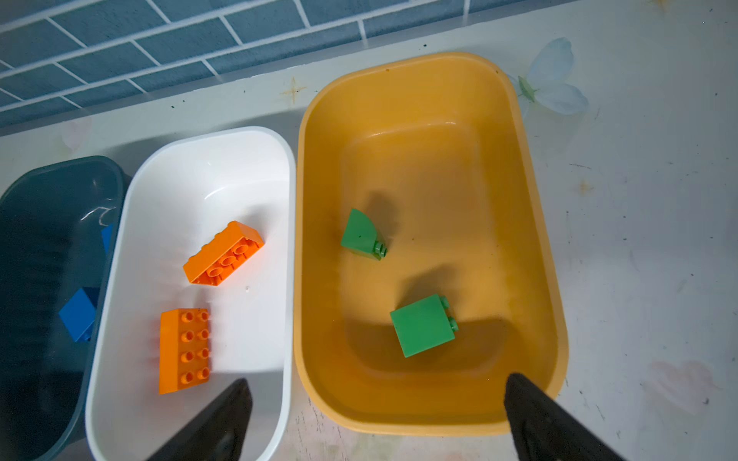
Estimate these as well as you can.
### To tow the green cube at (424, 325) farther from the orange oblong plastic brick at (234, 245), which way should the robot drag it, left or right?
right

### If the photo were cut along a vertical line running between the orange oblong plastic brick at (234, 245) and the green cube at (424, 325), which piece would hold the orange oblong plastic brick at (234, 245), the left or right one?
left

